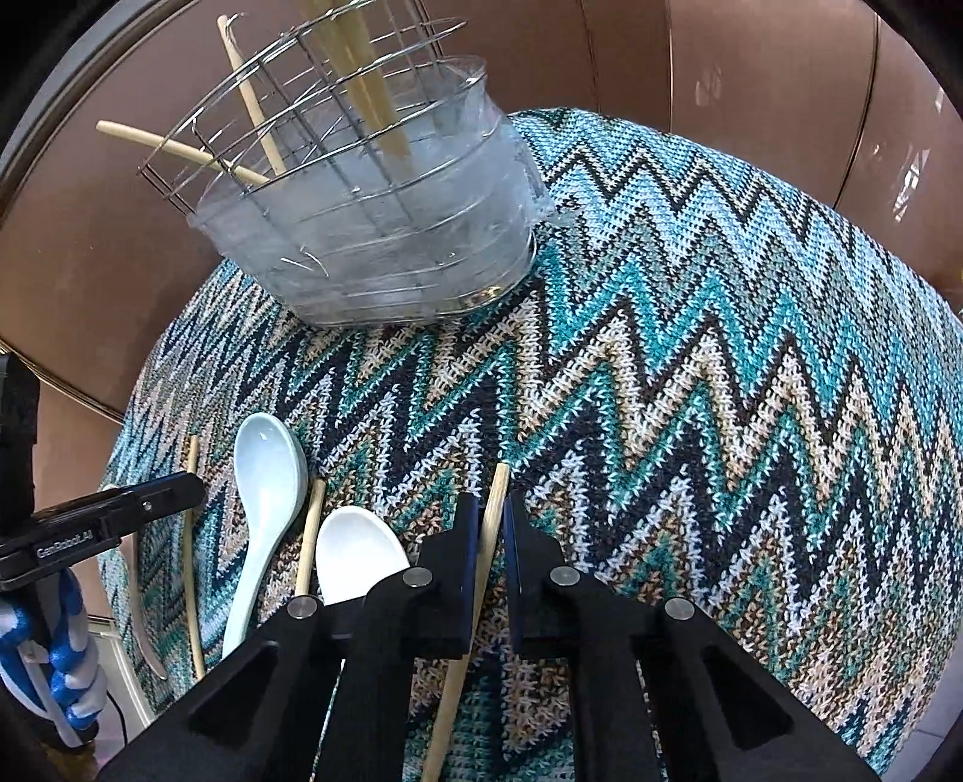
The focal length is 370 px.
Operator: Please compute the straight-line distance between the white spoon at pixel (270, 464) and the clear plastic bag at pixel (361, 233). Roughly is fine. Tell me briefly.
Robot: 4 in or so.
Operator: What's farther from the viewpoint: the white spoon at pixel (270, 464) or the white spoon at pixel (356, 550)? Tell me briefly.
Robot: The white spoon at pixel (270, 464), by depth.
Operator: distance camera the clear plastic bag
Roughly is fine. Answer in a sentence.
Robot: It's roughly 4 in from the lens.
